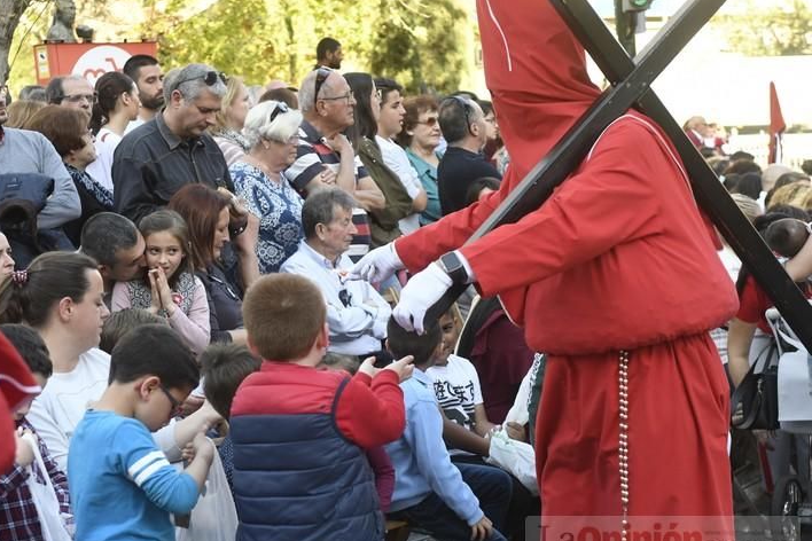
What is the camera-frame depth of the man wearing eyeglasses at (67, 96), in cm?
897.7
